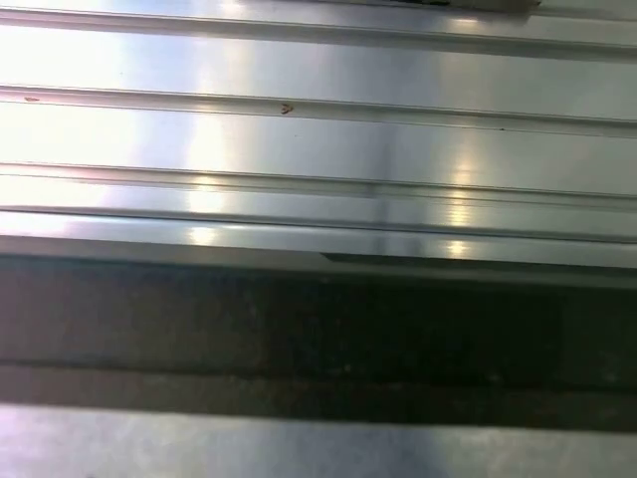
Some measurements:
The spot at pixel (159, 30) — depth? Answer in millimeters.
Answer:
206 millimetres
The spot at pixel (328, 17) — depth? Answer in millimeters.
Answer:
206 millimetres
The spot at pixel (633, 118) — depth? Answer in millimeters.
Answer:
209 millimetres
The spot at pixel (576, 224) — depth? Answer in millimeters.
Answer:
219 millimetres
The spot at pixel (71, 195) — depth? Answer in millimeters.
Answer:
212 millimetres
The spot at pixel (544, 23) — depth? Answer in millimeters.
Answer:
207 millimetres
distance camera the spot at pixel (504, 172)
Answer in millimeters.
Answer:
213 millimetres
